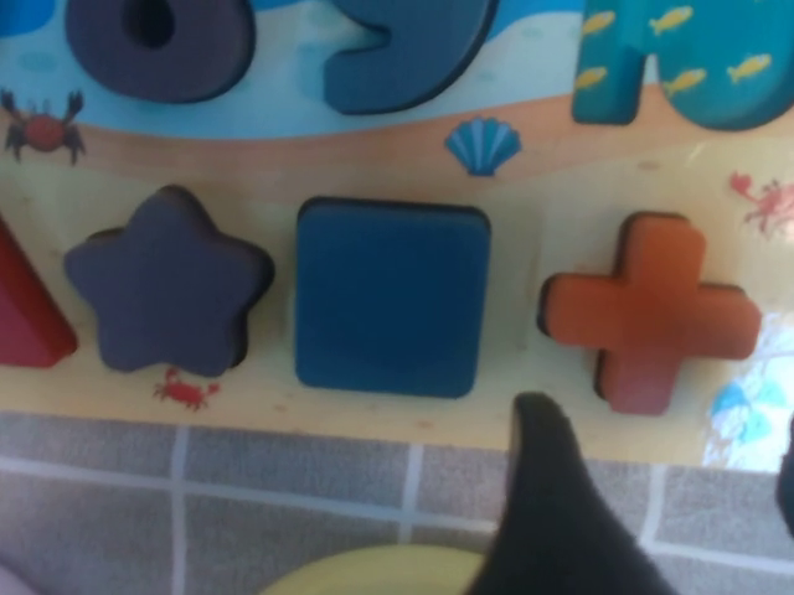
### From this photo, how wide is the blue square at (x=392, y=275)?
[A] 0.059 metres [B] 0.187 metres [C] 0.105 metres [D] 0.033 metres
D

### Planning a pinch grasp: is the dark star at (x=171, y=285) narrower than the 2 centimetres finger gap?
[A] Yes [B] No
B

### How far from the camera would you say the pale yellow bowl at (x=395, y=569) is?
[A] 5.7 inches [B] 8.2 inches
A

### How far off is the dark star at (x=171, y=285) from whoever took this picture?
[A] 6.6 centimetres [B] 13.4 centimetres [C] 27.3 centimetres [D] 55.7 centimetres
B

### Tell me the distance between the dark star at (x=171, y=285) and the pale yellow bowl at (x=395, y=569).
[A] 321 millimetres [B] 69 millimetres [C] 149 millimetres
B

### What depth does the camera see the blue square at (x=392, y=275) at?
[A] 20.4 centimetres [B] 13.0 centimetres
B

